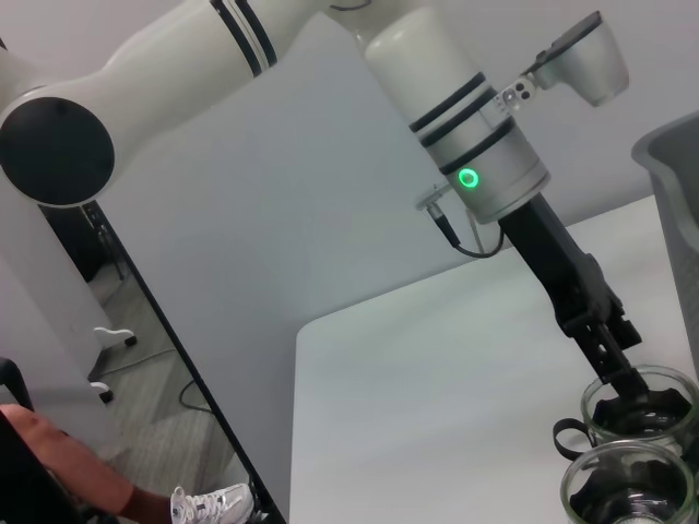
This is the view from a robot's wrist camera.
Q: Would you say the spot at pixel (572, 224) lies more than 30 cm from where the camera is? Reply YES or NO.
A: YES
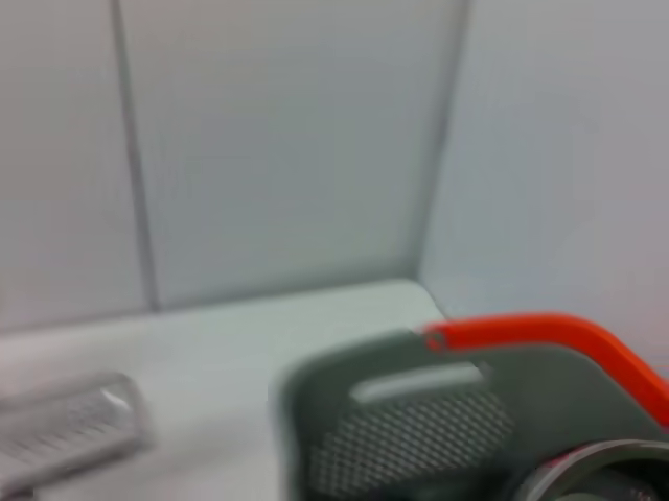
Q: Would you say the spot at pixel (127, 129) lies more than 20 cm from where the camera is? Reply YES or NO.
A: YES
